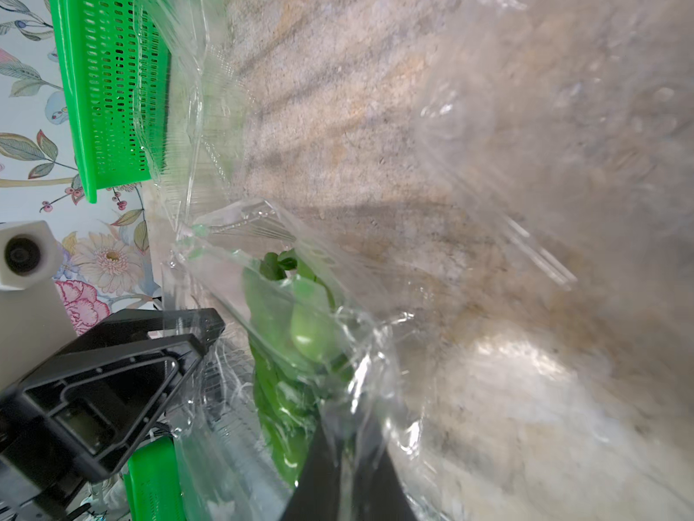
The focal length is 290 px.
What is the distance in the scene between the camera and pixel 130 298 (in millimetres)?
673

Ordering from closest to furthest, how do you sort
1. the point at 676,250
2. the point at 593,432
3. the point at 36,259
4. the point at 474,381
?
the point at 676,250, the point at 593,432, the point at 474,381, the point at 36,259

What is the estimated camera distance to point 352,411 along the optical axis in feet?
0.28

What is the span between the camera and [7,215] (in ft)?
1.71

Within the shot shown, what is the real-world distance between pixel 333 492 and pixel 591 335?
0.320 feet

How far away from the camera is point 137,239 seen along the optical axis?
668mm

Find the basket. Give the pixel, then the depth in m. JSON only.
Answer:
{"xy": [109, 90], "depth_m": 0.340}

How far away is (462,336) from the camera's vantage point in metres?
0.14

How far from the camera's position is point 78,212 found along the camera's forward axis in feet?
1.94

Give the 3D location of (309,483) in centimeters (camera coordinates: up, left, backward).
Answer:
(-4.4, 0.8, -6.3)

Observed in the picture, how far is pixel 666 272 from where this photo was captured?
0.283ft

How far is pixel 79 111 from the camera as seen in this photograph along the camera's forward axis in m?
0.33

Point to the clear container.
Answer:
(227, 252)

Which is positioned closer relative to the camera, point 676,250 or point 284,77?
point 676,250

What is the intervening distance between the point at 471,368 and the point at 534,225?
0.213ft

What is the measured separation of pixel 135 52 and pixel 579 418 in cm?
49.3

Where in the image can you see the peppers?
(308, 324)

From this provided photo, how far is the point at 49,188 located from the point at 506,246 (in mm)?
789

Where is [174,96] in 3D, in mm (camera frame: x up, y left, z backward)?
(200, 226, -373)

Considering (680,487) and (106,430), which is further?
(106,430)
